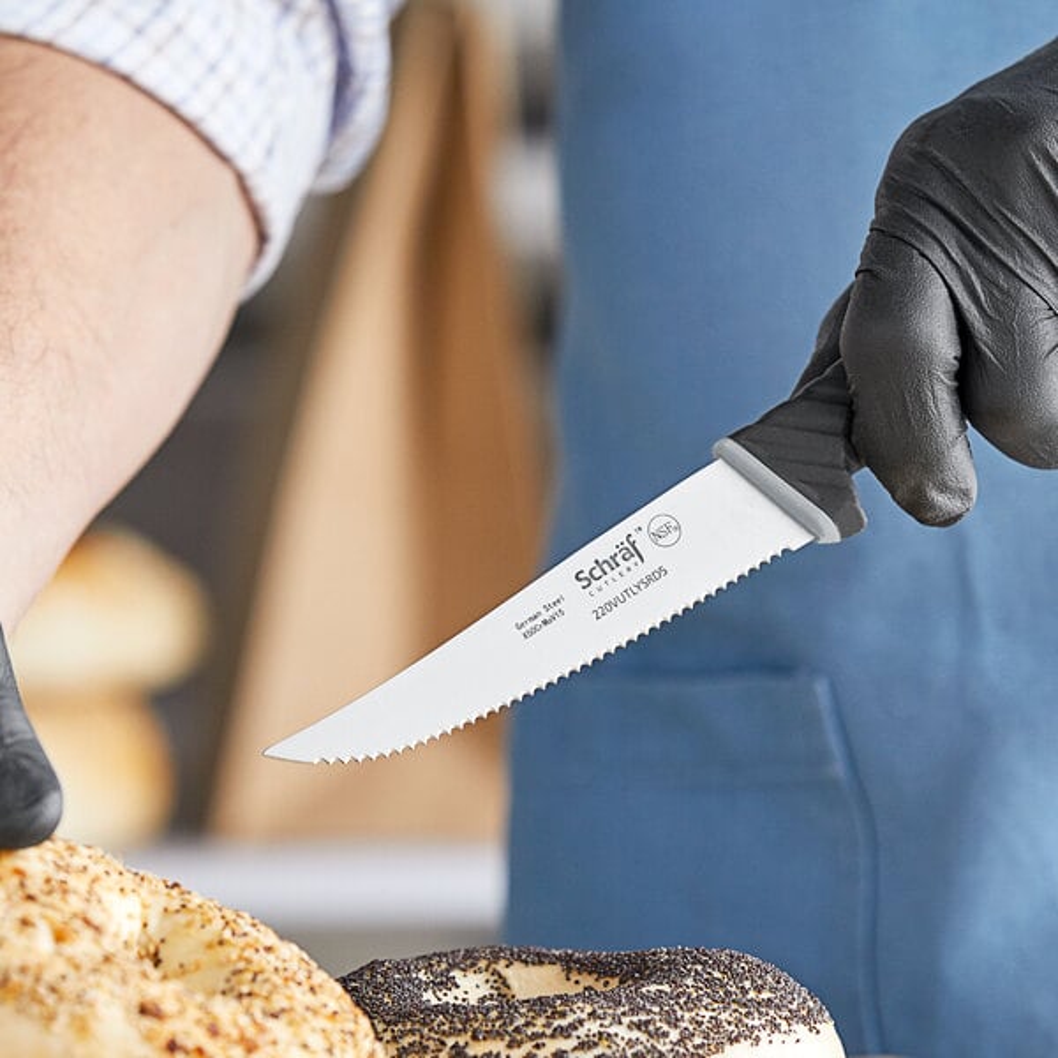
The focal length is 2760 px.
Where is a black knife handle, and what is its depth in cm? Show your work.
Location: (804, 457)
Endpoints: (790, 397), (826, 542)
Size in the image = sqrt((826 - 790)**2 + (542 - 397)**2) = 149 px
Physical size ~ 3.4 cm
Depth = focal length * physical size / size in the image = 2760 * 3.4 / 149 = 63.0 cm
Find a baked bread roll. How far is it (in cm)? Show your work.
Location: (589, 1007)
Endpoints: (346, 990), (829, 1018)
Size in the image = sqrt((829 - 346)**2 + (1018 - 990)**2) = 484 px
Physical size ~ 10.1 cm
Depth = focal length * physical size / size in the image = 2760 * 10.1 / 484 = 57.6 cm
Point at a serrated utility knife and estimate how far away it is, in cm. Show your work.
Location: (625, 579)
Endpoints: (286, 759), (847, 441)
Size in the image = sqrt((847 - 286)**2 + (759 - 441)**2) = 645 px
Physical size ~ 14.8 cm
Depth = focal length * physical size / size in the image = 2760 * 14.8 / 645 = 63.3 cm
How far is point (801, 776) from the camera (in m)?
0.765
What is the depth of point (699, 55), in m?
0.797
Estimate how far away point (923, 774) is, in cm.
74.7
